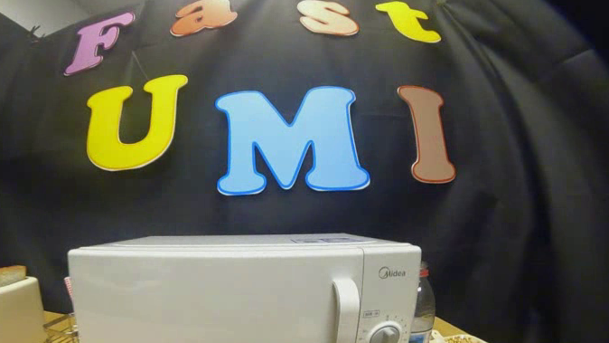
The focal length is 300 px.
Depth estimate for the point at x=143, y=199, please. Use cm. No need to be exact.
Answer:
Approximately 62 centimetres
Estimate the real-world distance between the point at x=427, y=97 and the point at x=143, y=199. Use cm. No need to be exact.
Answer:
Approximately 81 centimetres
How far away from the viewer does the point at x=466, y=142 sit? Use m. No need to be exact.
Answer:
Approximately 0.75 metres
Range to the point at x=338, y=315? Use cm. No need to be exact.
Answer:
Approximately 24 centimetres
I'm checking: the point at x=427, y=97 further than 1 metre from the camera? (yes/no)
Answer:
No
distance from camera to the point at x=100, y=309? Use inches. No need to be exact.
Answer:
Approximately 8 inches
